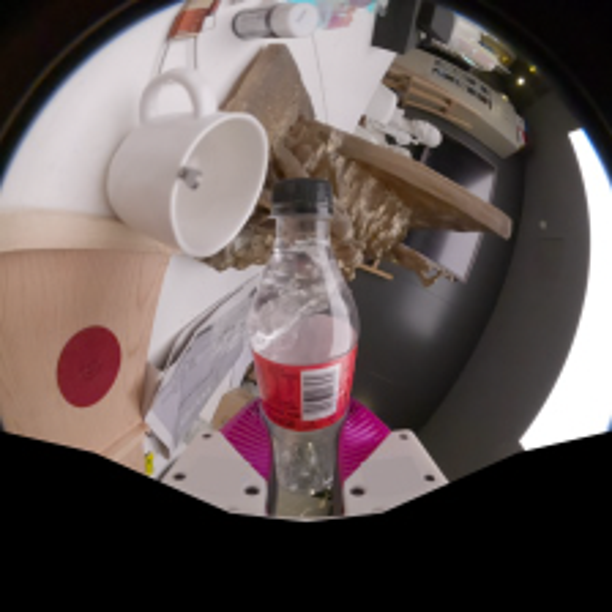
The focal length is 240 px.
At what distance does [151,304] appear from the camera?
0.213 meters

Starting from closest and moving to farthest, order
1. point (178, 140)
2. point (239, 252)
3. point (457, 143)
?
point (178, 140), point (239, 252), point (457, 143)

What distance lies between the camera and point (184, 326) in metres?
0.310

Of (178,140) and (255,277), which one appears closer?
(178,140)

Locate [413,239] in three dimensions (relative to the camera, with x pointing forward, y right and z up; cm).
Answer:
(195.8, 96.4, 59.5)

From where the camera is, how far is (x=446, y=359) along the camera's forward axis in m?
2.254

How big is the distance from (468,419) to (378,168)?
2.551 meters

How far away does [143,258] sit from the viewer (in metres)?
0.176

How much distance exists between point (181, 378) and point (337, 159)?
15.78 inches

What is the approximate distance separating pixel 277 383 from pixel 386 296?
7.405 feet

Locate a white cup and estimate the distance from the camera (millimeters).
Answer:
(187, 178), 78 millimeters

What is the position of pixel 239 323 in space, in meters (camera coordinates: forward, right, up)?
(0.524, -0.155, -0.043)

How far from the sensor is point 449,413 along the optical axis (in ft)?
6.959

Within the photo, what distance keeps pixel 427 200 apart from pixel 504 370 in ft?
7.571

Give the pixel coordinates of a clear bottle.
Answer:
(301, 342)

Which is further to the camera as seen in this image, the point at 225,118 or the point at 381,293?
the point at 381,293

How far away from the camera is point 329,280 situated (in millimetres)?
90

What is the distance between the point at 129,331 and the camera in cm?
19.0

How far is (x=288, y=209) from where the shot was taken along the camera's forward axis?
8.6cm

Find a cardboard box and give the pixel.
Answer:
[77, 329]
